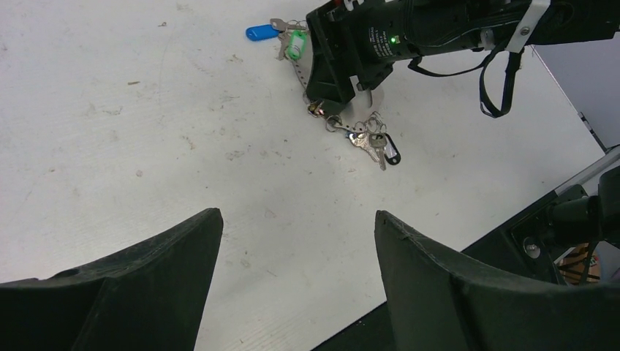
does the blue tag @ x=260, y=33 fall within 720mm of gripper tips Yes.
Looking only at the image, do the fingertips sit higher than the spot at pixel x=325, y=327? Yes.
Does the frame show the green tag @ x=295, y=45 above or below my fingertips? Above.
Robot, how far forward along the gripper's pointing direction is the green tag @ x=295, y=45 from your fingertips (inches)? 13in.
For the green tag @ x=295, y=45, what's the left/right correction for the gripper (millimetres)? 16mm to the left.
